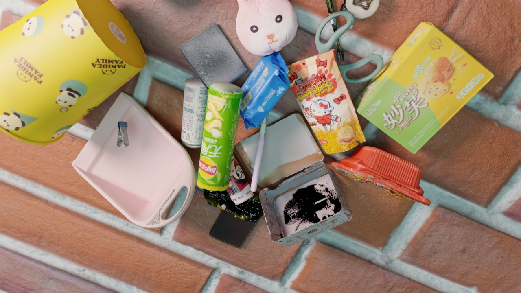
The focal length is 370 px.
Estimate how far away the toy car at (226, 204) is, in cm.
89.8
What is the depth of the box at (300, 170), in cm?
84.2
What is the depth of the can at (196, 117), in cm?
81.9
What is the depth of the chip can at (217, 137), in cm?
76.5
